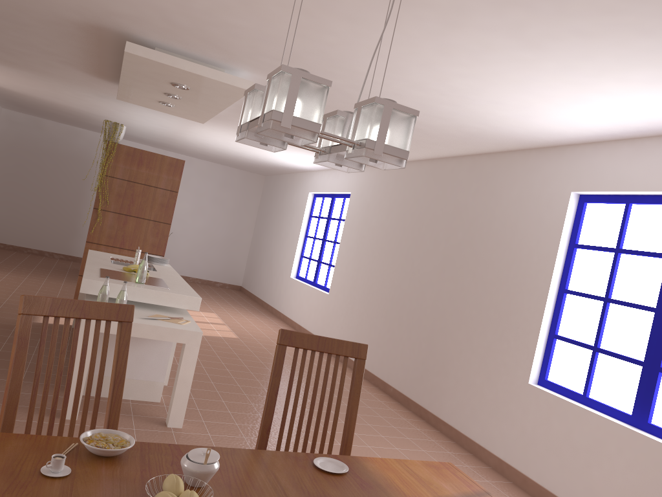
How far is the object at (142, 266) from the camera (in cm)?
426.4
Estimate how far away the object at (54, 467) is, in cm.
132.5
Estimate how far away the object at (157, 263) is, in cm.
597.3
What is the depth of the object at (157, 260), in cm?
597.3
